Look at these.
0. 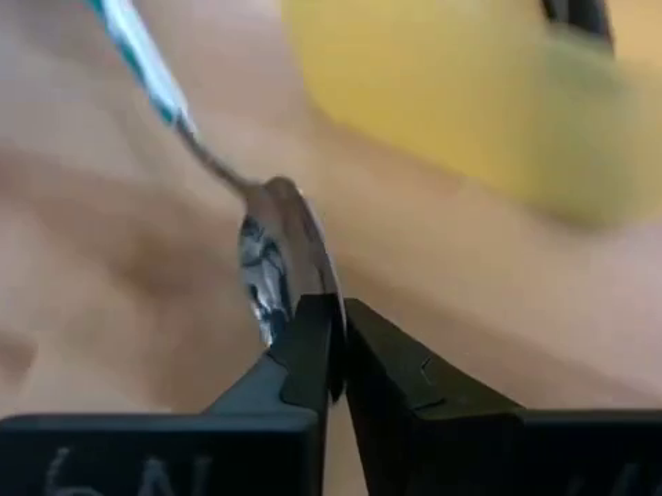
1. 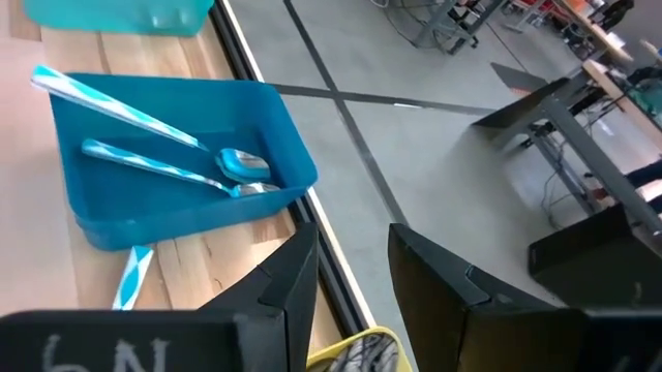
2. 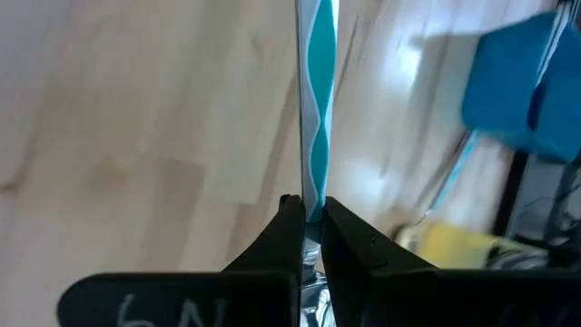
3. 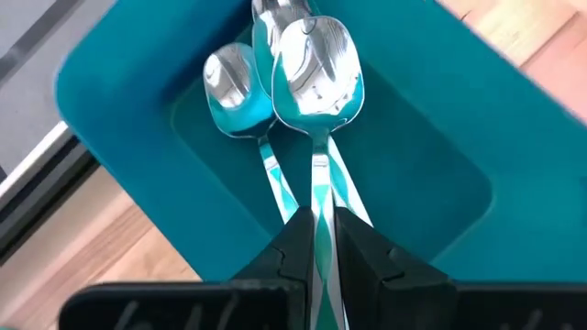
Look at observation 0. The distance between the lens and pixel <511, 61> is 15.2 cm.
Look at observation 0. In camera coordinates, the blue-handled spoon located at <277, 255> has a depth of 12.0 cm.
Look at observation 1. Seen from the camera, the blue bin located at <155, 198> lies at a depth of 29.3 cm.
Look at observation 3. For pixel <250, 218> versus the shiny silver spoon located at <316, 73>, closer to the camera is the shiny silver spoon located at <316, 73>.
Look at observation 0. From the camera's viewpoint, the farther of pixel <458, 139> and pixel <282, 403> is pixel <458, 139>.
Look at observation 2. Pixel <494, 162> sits 40.9 cm from the camera.
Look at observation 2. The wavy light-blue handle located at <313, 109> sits 8.5 cm from the camera.
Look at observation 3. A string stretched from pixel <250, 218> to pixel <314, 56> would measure 9.4 cm.
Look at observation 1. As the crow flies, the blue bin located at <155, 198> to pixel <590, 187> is 314.8 cm.
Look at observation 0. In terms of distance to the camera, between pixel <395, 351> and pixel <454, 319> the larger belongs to pixel <454, 319>.
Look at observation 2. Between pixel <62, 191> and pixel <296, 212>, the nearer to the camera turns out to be pixel <296, 212>.
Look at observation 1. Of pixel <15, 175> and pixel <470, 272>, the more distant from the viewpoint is pixel <15, 175>.
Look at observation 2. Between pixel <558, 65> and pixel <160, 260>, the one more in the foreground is pixel <160, 260>.
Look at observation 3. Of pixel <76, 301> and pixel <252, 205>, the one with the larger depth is pixel <252, 205>.
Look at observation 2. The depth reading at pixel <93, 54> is 15.2 cm.
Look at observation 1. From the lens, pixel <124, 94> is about 27.6 cm away.
